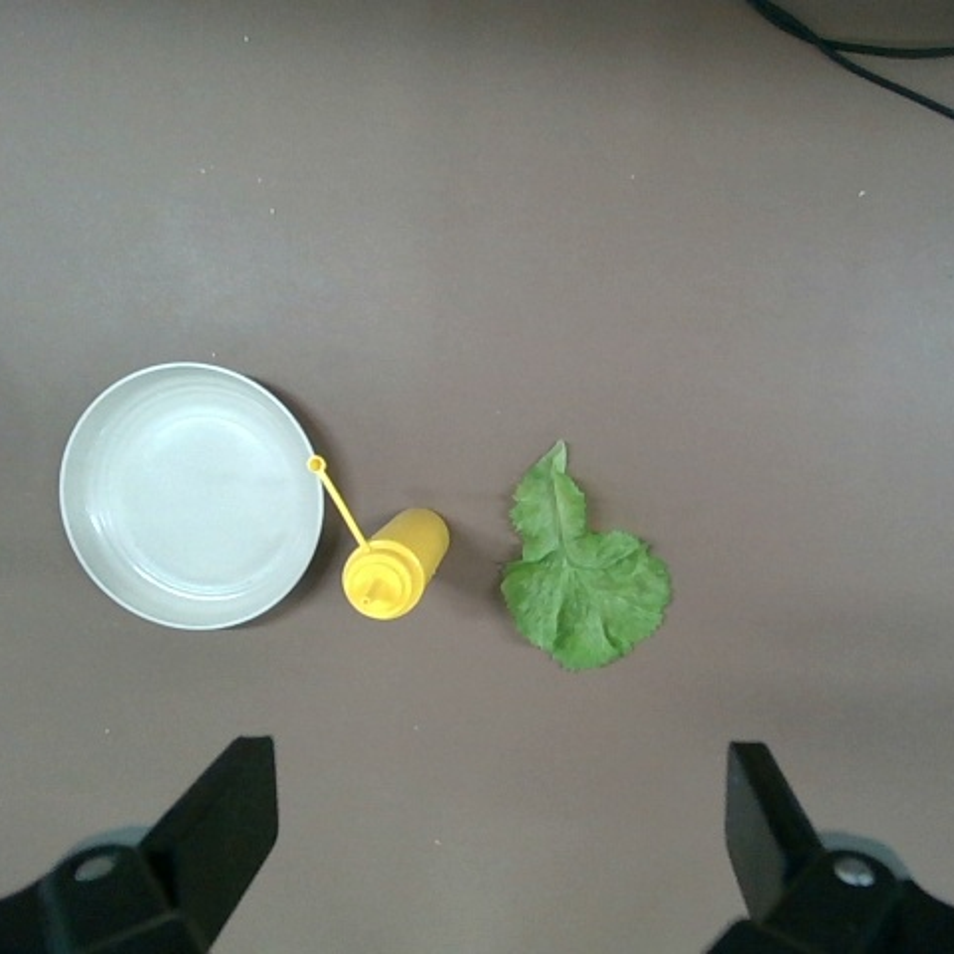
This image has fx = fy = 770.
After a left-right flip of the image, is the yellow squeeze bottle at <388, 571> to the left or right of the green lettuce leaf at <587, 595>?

right

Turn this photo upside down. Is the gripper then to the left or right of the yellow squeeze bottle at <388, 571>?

left

